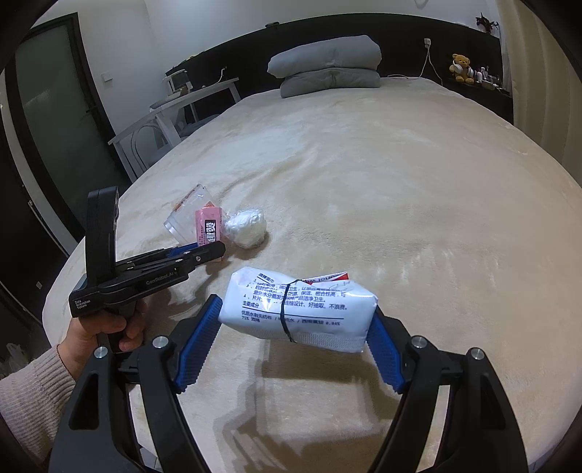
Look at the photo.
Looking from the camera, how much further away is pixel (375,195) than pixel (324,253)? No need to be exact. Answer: about 4 cm
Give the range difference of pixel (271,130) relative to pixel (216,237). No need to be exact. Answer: about 37 cm
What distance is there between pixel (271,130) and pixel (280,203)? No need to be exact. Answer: about 42 cm
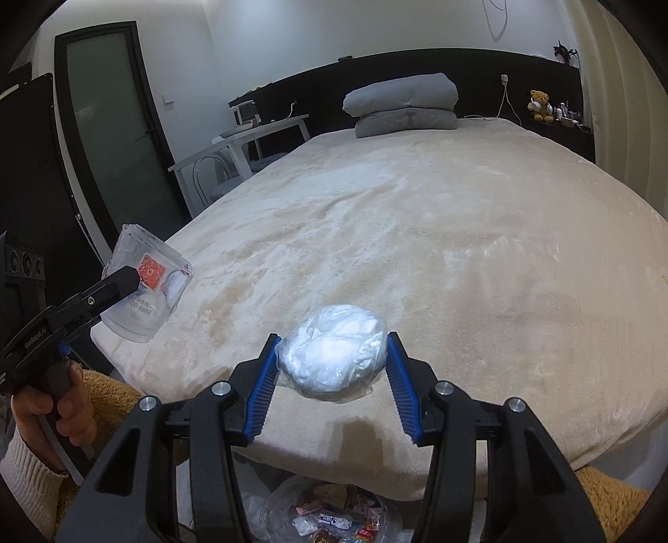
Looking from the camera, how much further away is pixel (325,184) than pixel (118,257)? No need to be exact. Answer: about 53 cm
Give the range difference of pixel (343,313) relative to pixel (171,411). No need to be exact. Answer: about 4 cm
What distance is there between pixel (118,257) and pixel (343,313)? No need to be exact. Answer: about 16 cm
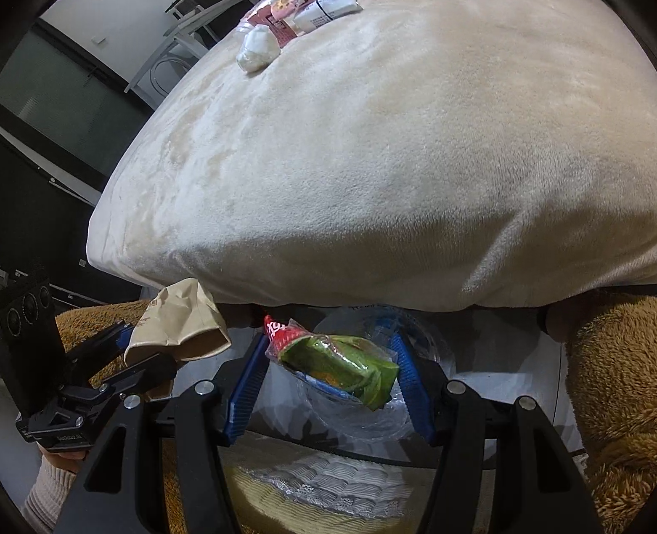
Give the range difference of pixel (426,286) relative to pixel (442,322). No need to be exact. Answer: about -31 cm
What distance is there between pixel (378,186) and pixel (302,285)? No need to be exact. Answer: about 12 cm
